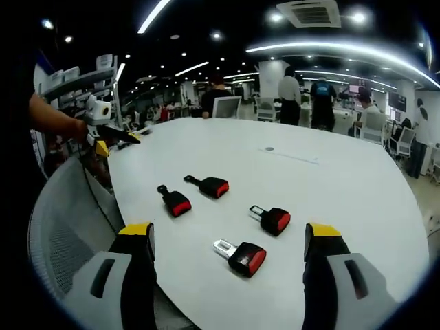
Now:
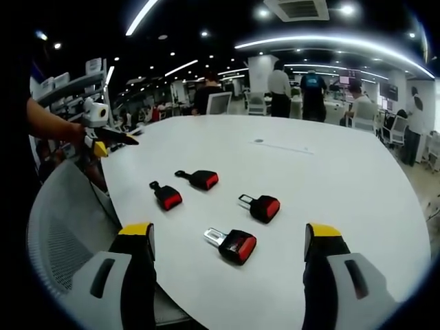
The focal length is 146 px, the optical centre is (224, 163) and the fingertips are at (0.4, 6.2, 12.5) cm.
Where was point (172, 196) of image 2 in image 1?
[181, 202]
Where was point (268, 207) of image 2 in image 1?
[279, 220]
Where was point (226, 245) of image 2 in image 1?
[236, 257]
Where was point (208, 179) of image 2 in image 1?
[219, 187]
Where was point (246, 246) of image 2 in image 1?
[256, 259]
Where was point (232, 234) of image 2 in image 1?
[243, 246]
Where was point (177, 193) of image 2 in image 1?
[186, 200]
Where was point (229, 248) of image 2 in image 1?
[239, 260]
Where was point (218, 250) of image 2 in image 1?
[228, 262]
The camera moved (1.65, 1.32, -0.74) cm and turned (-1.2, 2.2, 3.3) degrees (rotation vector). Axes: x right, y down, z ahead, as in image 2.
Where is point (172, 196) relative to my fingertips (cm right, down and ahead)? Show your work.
Same point in image 1: (181, 202)
Lens distortion: small
Corrected for the turn = (181, 202) rotated by (1.2, -2.2, -3.3) degrees = (177, 202)
Shift in y = 202 - 196 = 6 px, too small to triangulate
Depth: about 31.7 cm
Right of the camera: about -12.2 cm
Down from the camera: about 7.7 cm
From the fingertips = (right, down, depth) - fingertips = (-12.2, 7.7, 31.7) - (0.4, 6.2, 12.5) = (-12.6, 1.5, 19.2) cm
Between the fingers? no
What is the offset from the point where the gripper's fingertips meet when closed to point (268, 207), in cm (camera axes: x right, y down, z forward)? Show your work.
Same point in image 1: (279, 220)
Lens distortion: too large to triangulate
Depth: about 25.8 cm
Right of the camera: about 8.2 cm
Down from the camera: about 8.3 cm
From the fingertips = (right, down, depth) - fingertips = (8.2, 8.3, 25.8) - (0.4, 6.2, 12.5) = (7.8, 2.1, 13.3) cm
Between the fingers? no
